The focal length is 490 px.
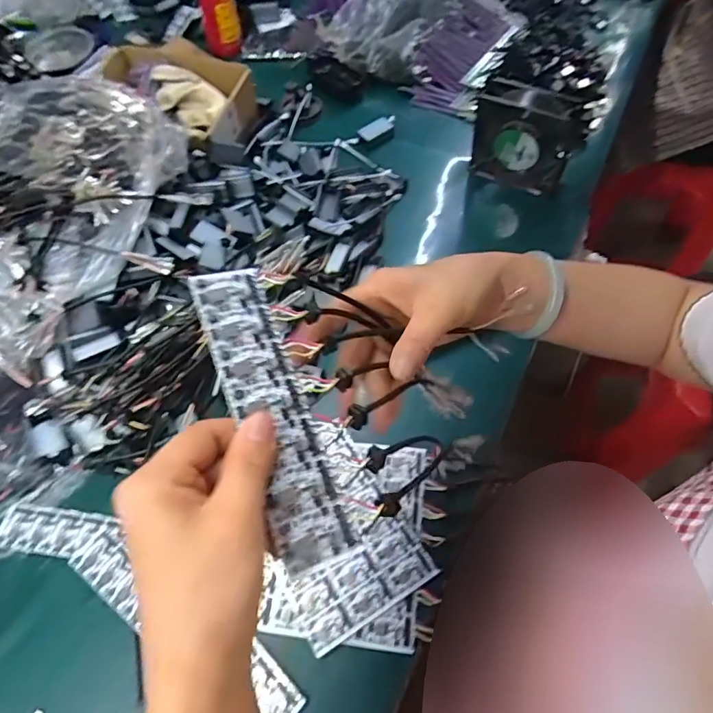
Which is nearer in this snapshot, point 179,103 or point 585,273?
point 585,273

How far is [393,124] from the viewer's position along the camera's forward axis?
72.2 cm

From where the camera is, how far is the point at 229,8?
0.836 m

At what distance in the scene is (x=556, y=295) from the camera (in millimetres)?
368

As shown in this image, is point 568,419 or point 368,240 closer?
point 368,240

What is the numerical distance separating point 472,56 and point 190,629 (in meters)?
0.845

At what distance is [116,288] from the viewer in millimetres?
541

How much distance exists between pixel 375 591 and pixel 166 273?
0.403 meters

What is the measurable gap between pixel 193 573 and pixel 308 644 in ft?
0.818

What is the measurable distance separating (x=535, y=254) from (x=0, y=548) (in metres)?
0.545

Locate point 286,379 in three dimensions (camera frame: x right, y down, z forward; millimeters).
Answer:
(-39, 13, 272)

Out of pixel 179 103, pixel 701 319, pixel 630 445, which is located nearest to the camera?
pixel 701 319

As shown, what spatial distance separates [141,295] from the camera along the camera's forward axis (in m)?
0.558

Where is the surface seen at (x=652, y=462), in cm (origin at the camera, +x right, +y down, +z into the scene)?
(49.2, 17.6, 81.2)

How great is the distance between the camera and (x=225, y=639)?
7.80 inches

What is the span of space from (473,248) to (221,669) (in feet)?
1.995

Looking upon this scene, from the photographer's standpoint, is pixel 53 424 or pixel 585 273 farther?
pixel 53 424

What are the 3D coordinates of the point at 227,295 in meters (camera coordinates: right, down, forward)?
(-0.075, -0.036, 0.287)

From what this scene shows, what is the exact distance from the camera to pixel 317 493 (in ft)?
0.808

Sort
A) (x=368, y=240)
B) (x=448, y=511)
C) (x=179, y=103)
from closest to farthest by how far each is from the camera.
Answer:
(x=448, y=511) → (x=368, y=240) → (x=179, y=103)

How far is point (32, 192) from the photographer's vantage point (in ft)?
1.872

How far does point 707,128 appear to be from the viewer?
0.889 metres

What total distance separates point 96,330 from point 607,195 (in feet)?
3.248
